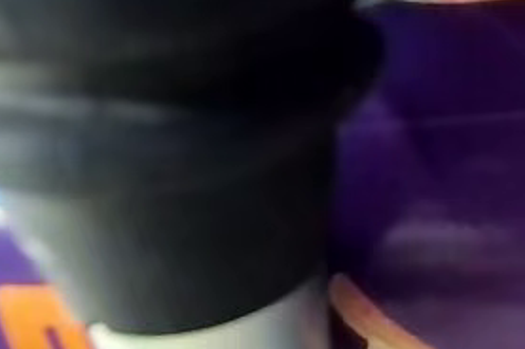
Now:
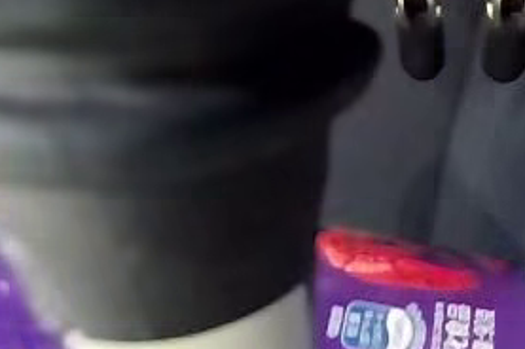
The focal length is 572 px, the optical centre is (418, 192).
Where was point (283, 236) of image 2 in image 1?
on the gripper
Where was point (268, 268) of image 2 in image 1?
on the gripper
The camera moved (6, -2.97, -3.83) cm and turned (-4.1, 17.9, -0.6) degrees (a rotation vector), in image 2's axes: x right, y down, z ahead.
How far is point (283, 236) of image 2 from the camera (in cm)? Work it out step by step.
In image 1: it moves with the camera, so can't triangulate
Estimated depth ≈ 6.2 cm
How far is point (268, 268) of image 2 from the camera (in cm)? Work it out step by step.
In image 1: it moves with the camera, so can't triangulate
Estimated depth ≈ 6.3 cm
